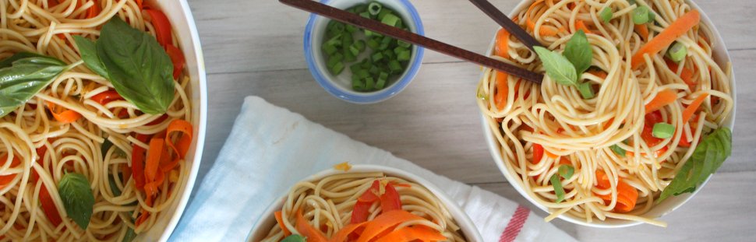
Q: I want to know how far the shredded carrot located at (667, 36) is from the camera.
A: 55.2 centimeters
Q: Would you say the spot at (447, 134) is behind the red pepper strip located at (139, 162), depth-wise, from the camera's view?
A: Yep
Q: Distance of the green herb garnish located at (132, 65) from the lens?
A: 53.1 centimeters
Q: Give the depth of the spot at (171, 133) relative to the camera.
A: 56.0 centimeters
